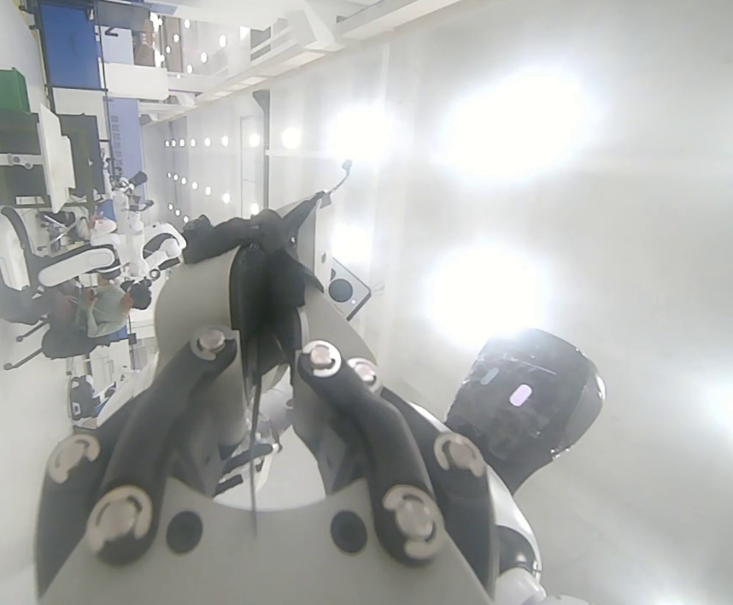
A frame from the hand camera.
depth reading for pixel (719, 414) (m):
4.22
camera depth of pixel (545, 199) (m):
4.58
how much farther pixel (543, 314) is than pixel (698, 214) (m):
0.94
